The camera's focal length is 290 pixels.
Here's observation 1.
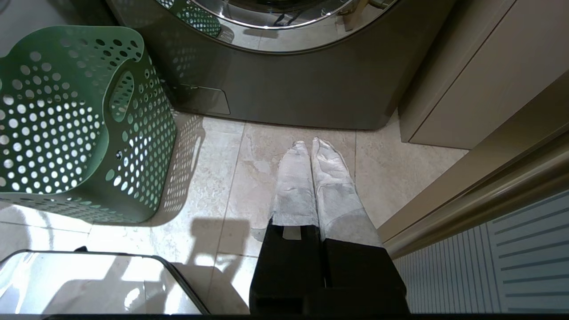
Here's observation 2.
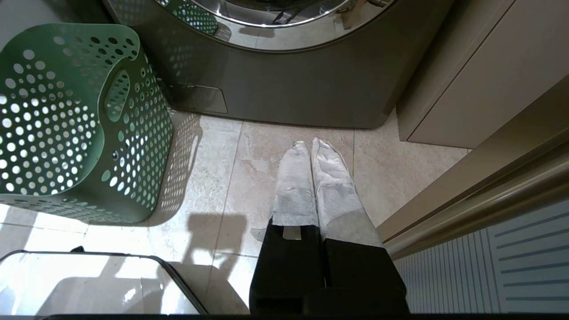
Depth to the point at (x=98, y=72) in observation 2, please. 70.5cm
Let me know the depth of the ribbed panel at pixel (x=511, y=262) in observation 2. 23.3cm
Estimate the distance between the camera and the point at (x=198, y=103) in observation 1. 81.1cm
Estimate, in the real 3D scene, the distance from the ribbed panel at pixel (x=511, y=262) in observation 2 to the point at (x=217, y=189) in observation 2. 64.9cm
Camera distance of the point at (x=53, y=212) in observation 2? 57.0cm
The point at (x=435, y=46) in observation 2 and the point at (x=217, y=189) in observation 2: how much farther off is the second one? 14.8cm
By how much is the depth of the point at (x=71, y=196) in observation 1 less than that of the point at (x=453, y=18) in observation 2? 8.1cm
